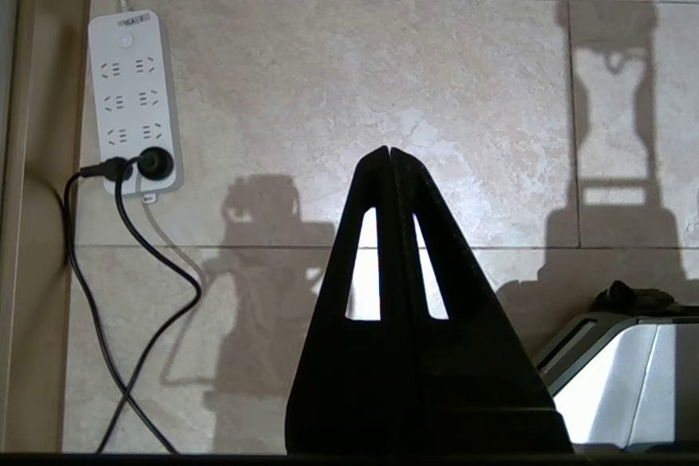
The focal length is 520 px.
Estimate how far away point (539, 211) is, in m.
0.662
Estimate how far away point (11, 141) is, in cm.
53.2
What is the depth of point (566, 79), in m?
0.681
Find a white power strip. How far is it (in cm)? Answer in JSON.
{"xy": [130, 57], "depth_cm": 63.5}
